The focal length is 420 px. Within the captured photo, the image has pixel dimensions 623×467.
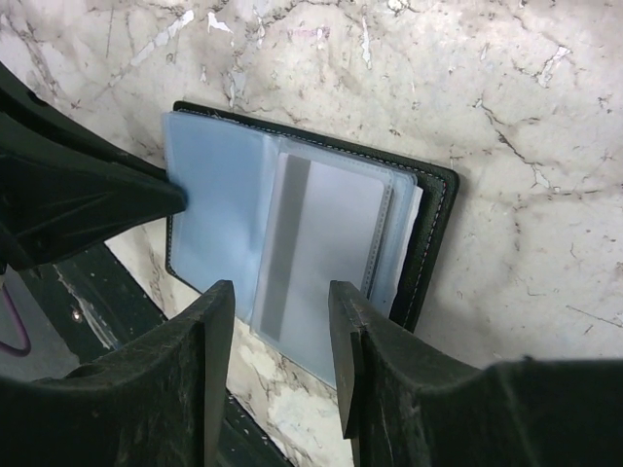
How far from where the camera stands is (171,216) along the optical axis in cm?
24.1

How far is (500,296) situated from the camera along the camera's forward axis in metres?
0.148

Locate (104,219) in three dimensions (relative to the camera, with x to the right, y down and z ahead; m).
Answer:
(-0.105, -0.007, 0.210)

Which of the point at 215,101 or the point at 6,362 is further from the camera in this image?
the point at 6,362

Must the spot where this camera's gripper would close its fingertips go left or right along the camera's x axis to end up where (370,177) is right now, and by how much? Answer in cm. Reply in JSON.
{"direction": "right", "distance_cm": 3.2}

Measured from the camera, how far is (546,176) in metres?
0.134

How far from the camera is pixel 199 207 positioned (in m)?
0.223

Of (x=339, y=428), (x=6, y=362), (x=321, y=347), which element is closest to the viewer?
(x=321, y=347)

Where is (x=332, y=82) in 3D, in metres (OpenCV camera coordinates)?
(0.009, -0.063, 0.175)

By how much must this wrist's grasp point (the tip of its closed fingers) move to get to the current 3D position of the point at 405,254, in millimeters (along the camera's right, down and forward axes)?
(45, -12, 10)

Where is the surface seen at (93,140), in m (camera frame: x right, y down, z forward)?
(-0.104, -0.045, 0.199)

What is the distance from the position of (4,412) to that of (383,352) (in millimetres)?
62

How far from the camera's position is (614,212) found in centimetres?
12.6

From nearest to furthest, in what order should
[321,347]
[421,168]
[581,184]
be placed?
[581,184] < [421,168] < [321,347]

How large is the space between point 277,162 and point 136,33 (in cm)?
14.0

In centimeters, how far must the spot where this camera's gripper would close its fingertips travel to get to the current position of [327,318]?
3.6

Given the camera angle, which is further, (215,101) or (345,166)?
(215,101)

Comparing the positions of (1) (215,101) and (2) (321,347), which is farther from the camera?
(1) (215,101)

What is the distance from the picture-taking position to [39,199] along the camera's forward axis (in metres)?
0.187

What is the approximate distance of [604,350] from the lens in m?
0.132

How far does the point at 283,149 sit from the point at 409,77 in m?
0.059

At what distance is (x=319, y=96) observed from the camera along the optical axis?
18.0cm

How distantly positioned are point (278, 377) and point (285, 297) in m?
0.055

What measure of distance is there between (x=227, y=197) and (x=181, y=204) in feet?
0.103

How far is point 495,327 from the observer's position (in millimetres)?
151

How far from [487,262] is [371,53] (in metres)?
0.090

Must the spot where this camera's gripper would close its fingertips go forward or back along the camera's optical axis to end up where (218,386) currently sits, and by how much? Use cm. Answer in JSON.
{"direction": "back", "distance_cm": 3.1}
